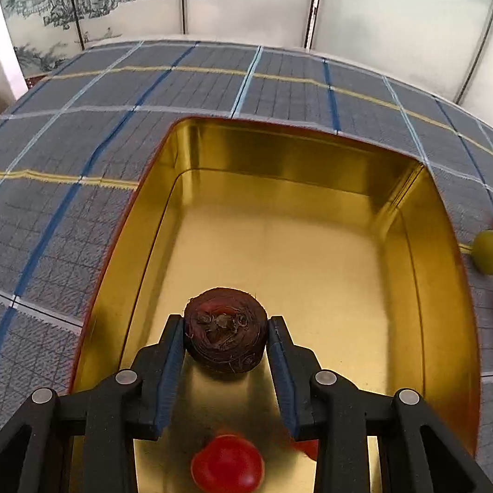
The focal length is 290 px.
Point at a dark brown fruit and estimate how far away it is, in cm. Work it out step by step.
Location: (224, 321)
Opposite edges: (184, 330), (266, 330)
Span in the image = 266 - 184 = 82 px
Physical span ~ 3.4 cm
Distance from the camera = focal length * physical span / span in the image = 290 * 3.4 / 82 = 12.0 cm
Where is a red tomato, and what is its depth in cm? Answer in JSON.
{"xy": [229, 467], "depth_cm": 8.9}
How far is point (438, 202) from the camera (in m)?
0.14
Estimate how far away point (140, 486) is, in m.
0.10
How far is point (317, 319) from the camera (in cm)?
15.2
